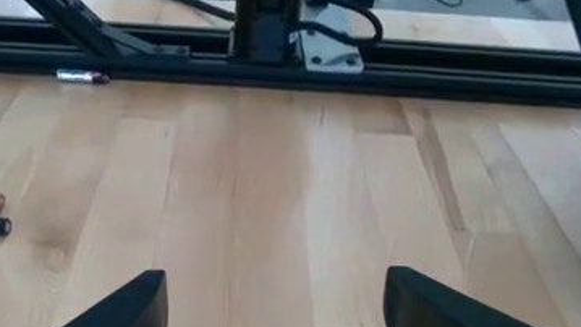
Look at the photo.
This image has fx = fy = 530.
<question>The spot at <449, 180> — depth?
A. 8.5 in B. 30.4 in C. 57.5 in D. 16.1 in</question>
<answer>D</answer>
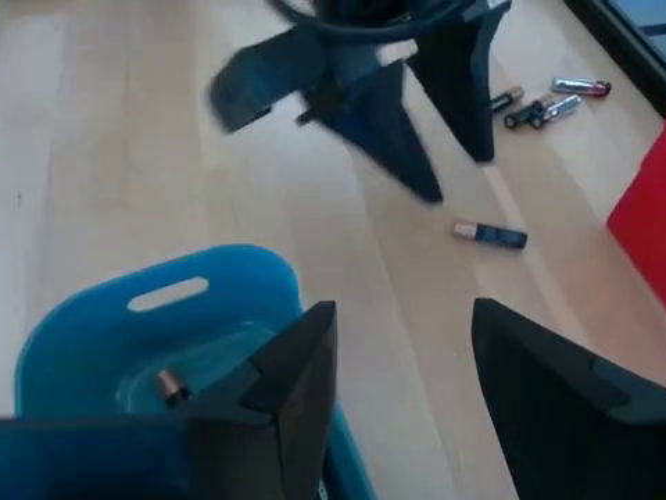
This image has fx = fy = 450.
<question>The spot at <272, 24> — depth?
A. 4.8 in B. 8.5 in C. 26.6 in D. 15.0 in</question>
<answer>D</answer>
